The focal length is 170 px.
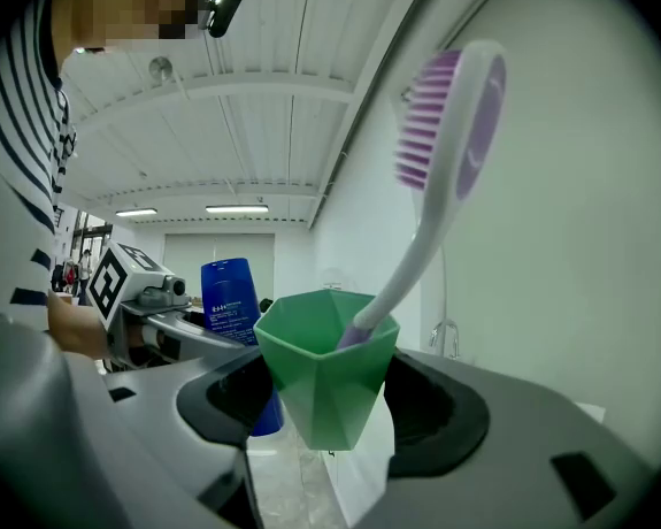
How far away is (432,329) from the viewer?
0.78 metres

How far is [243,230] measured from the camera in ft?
13.90

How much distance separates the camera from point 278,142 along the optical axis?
1.81 meters

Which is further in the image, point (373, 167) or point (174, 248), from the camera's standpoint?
point (174, 248)

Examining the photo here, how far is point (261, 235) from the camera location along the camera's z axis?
172.76 inches

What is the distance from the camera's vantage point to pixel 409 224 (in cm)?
87.3

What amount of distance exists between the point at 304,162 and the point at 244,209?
142.3 cm

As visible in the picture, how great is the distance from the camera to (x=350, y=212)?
1836 millimetres

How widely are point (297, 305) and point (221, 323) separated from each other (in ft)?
0.30

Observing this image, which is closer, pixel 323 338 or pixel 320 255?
pixel 323 338

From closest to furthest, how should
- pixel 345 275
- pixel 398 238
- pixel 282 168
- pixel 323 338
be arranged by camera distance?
pixel 323 338 → pixel 398 238 → pixel 345 275 → pixel 282 168

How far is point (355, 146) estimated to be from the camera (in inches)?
64.27

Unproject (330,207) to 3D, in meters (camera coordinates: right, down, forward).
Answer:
(0.001, -0.924, 2.731)

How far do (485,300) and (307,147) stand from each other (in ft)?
7.68

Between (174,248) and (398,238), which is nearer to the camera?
(398,238)

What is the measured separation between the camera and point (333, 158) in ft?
6.38

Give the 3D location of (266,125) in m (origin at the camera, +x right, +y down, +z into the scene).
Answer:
(-0.706, -1.523, 1.536)

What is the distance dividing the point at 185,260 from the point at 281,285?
274.4 cm

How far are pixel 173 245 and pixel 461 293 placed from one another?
5.91m

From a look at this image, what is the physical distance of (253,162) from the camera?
2.13 meters

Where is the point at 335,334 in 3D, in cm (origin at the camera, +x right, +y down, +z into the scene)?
(0.3, 4.3, 10.4)

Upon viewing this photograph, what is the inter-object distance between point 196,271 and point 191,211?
1578 millimetres

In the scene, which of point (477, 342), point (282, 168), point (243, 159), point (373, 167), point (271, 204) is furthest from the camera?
point (271, 204)
